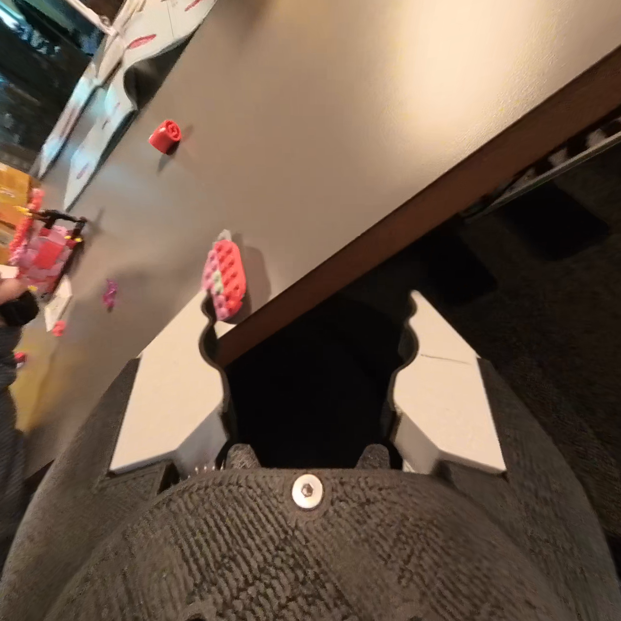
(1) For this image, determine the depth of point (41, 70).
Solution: 258.8 cm.
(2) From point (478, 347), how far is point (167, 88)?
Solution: 74.6 cm.
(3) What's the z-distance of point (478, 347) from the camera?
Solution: 63.9 cm.
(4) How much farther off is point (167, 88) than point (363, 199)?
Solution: 15.8 cm.
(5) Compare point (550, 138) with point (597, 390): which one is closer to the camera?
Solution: Point (550, 138).
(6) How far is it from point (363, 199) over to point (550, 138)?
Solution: 7.4 cm.
